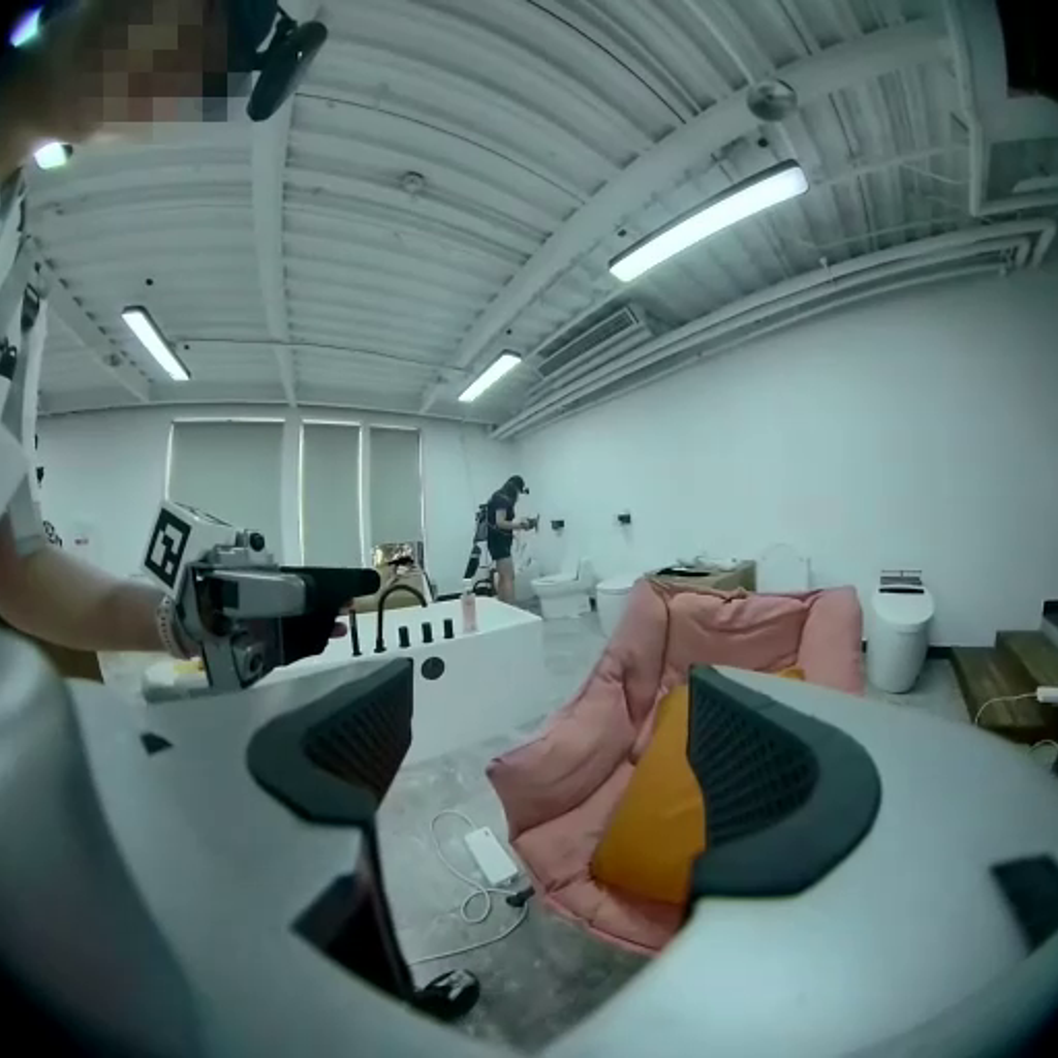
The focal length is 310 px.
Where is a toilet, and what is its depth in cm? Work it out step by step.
Position in the image: (567, 594)
Edges: (539, 602), (592, 584)
Size in the image = √((592 − 539)² + (602 − 584)²) = 56 px
Real size ≈ 64.3 cm
Distance from the camera = focal length × real size ÷ size in the image = 310 × 64.3 ÷ 56 = 355.9 cm
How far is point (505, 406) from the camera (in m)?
4.412
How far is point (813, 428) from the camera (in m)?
1.820
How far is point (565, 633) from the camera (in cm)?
282.2
